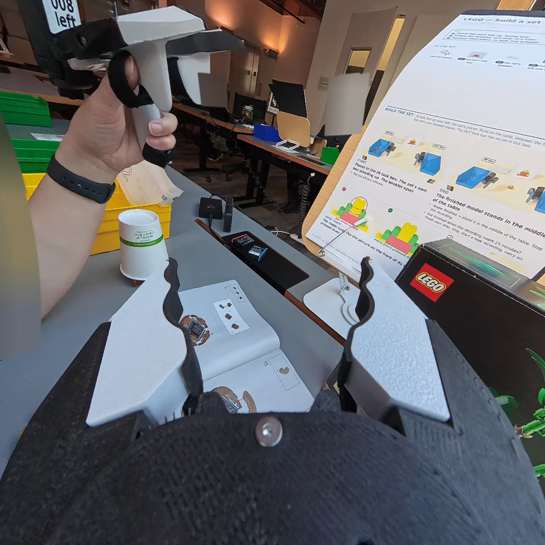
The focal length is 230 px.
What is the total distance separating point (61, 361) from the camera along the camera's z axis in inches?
12.17

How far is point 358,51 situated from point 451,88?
4.995 meters

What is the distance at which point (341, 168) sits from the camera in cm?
39.9

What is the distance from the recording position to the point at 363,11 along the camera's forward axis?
141.61 inches

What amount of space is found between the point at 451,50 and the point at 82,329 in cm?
68.0

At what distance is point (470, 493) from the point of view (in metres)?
0.044

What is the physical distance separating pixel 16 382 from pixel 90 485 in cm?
37.9

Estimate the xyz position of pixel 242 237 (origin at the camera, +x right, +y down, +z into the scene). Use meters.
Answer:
(-0.085, -0.099, 0.643)

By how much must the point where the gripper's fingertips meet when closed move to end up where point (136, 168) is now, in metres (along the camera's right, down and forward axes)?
(-0.300, -0.218, 0.356)

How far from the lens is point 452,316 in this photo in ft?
0.622

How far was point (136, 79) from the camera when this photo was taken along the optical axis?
0.198m

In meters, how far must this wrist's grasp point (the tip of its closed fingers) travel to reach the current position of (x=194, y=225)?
0.574

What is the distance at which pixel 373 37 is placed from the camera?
356.6cm

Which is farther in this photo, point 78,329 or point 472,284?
point 78,329

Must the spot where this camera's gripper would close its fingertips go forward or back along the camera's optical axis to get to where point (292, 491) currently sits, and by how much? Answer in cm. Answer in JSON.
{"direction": "back", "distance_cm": 11.1}

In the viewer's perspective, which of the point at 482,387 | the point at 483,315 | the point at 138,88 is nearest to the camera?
the point at 482,387

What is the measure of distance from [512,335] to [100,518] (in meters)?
0.233

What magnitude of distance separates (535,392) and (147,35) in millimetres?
372

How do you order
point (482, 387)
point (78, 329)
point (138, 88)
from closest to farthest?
point (482, 387), point (138, 88), point (78, 329)

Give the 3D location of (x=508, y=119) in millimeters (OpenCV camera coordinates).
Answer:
(283, -184, 274)

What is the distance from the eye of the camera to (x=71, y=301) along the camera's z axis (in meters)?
0.387

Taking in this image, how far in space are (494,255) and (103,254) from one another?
0.670m

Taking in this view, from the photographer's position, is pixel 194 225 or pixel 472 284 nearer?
pixel 472 284

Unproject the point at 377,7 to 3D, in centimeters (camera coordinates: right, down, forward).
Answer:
(159.0, -401.6, 346.5)

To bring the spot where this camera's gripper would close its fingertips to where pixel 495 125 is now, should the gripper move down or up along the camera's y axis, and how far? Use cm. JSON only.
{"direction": "up", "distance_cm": 16.7}

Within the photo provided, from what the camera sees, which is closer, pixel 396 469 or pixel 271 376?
pixel 396 469

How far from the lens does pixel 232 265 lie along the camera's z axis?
1.818 feet
